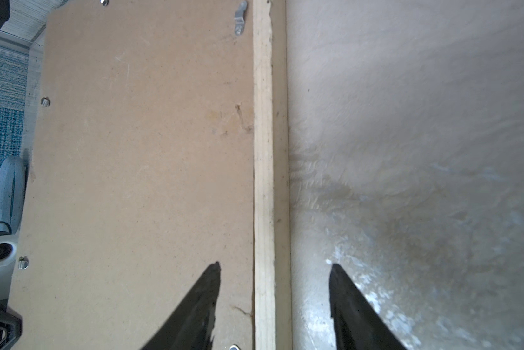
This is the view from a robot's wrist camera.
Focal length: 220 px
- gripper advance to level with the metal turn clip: 126 millimetres
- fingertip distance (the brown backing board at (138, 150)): 176 millimetres
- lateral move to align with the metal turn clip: left: 23 millimetres
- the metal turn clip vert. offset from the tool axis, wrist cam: up: 102 millimetres
